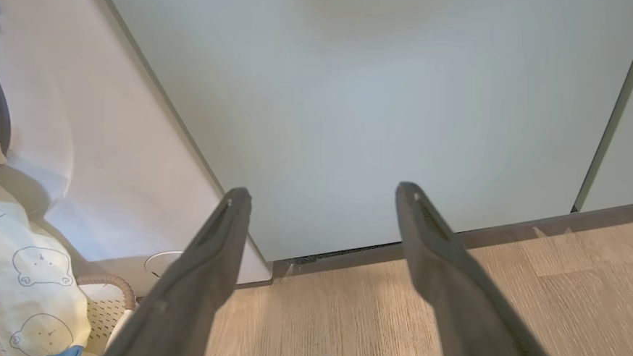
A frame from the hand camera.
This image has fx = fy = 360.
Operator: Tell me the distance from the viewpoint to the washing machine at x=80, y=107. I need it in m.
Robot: 0.309
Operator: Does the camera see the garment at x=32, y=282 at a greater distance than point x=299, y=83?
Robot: Yes.
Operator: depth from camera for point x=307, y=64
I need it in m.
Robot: 0.286
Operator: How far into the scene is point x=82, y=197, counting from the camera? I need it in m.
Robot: 0.397
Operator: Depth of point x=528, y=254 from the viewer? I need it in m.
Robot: 0.524
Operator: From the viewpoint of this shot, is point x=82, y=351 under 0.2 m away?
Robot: No.
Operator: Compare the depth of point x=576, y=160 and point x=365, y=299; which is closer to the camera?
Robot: point x=576, y=160
